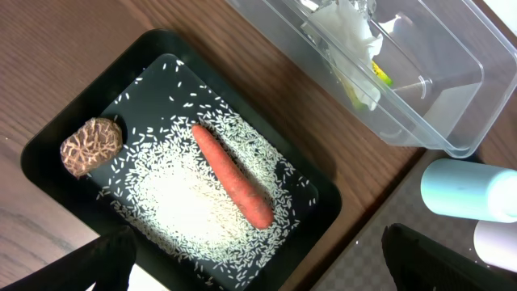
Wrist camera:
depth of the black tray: 0.265m
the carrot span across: 0.023m
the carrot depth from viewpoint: 0.277m
